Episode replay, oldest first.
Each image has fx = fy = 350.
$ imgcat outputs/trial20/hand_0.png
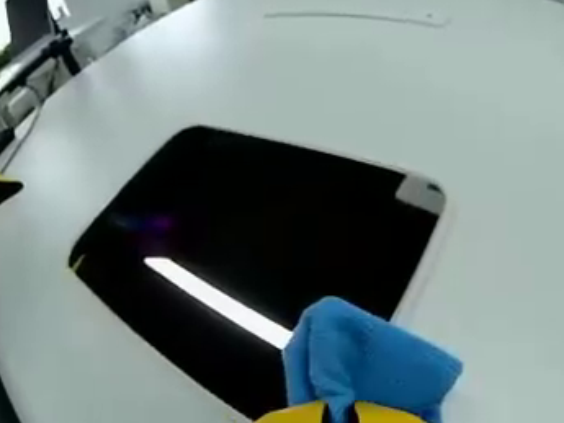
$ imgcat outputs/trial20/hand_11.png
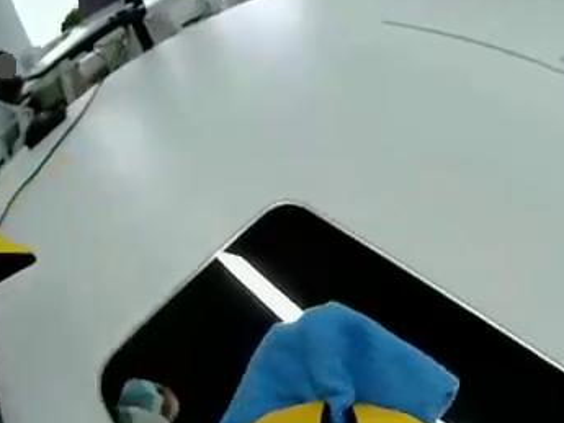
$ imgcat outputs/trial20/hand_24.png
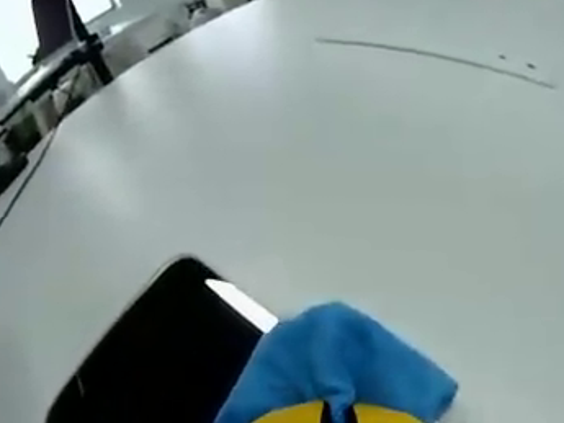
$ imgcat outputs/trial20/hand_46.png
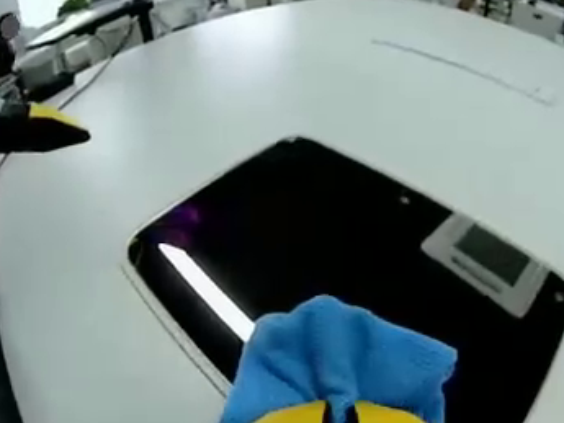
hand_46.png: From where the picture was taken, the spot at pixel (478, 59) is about 44.3 cm away.
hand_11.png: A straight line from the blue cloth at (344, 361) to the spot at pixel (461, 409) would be 5.3 cm long.
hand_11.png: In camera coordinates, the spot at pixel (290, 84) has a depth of 32.6 cm.
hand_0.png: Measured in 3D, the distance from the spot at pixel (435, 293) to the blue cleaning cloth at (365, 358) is 6.0 cm.
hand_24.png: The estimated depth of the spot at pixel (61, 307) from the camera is 22.3 cm.
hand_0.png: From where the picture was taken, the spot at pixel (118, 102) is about 42.4 cm away.
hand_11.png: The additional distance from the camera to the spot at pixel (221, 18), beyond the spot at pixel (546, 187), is 48.4 cm.
